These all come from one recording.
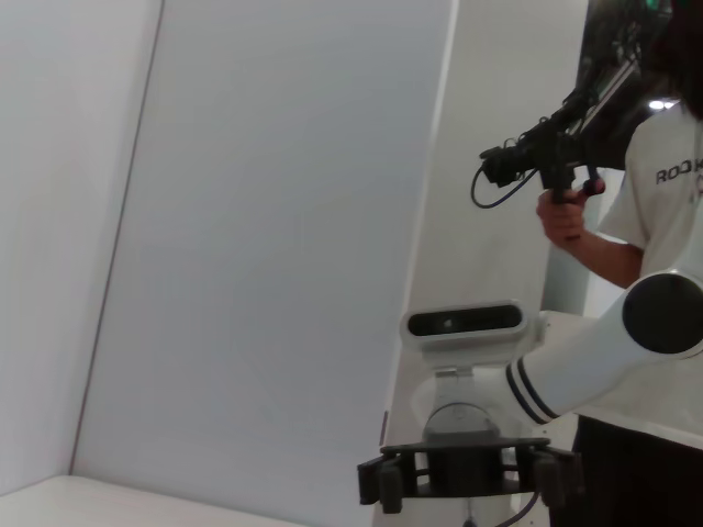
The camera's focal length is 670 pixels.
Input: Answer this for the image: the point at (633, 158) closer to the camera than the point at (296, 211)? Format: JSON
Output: {"estimate": false}
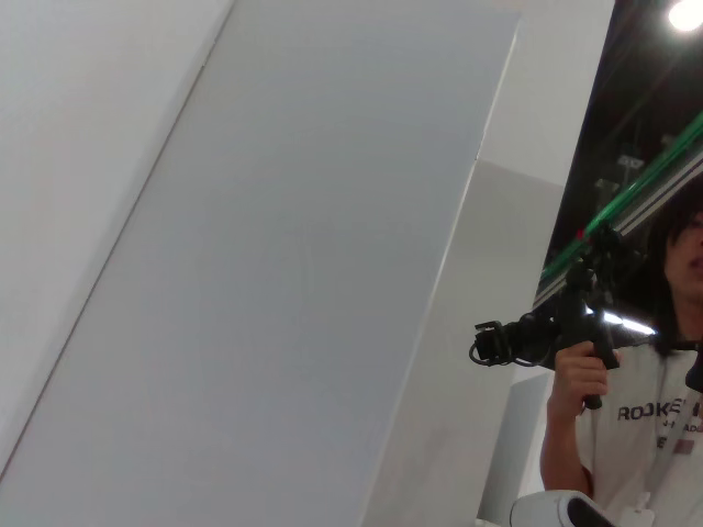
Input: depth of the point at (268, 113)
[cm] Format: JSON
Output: {"estimate_cm": 89.9}
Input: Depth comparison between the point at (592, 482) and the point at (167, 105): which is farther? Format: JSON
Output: {"estimate": "point at (592, 482)"}
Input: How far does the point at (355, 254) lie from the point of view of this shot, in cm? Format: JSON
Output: {"estimate_cm": 83.2}
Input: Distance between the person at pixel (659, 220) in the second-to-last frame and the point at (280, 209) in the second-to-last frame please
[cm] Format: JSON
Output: {"estimate_cm": 70.5}
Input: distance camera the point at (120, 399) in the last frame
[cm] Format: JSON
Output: {"estimate_cm": 77.1}
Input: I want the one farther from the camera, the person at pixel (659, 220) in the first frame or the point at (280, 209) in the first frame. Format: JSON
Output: {"estimate": "person at pixel (659, 220) in the first frame"}
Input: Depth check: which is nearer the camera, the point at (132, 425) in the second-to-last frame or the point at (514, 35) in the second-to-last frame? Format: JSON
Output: {"estimate": "point at (132, 425) in the second-to-last frame"}
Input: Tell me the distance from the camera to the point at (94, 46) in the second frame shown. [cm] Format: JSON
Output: {"estimate_cm": 65.9}
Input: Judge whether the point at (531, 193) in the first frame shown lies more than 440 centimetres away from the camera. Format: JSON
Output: {"estimate": false}
